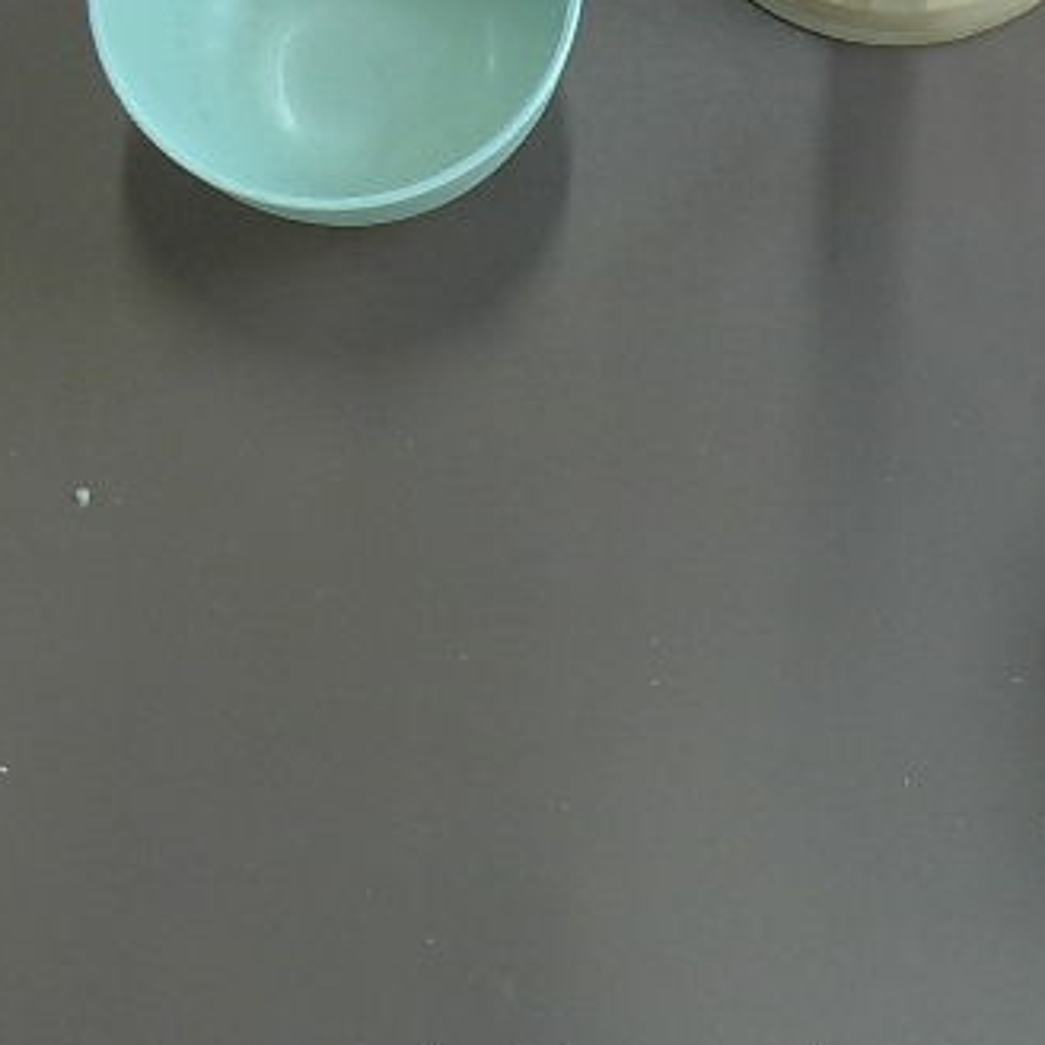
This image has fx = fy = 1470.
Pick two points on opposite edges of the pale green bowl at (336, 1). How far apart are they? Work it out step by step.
True size ≈ 13.1 cm
Edges: (90, 20), (575, 20)
Size in pixels = 575 - 90 = 485 px
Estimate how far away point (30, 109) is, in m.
0.46
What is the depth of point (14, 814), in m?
0.42
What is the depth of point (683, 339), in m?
0.44
